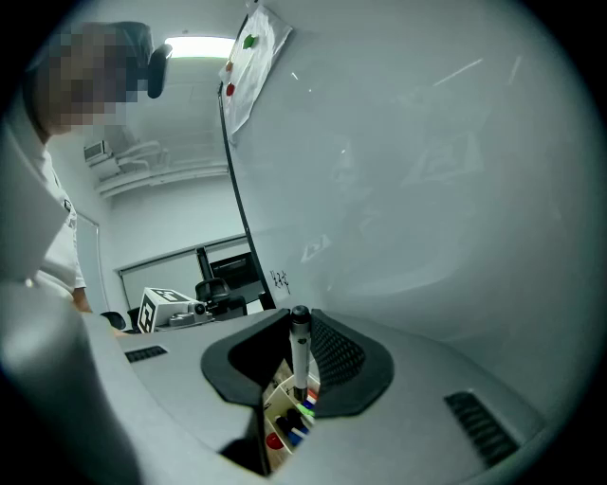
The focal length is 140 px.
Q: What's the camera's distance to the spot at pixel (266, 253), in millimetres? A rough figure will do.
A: The depth is 199 mm.
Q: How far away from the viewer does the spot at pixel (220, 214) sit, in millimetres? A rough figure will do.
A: It's roughly 2086 mm from the lens.
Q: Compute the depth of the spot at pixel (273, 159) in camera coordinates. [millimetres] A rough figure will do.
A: Estimated at 129 mm.
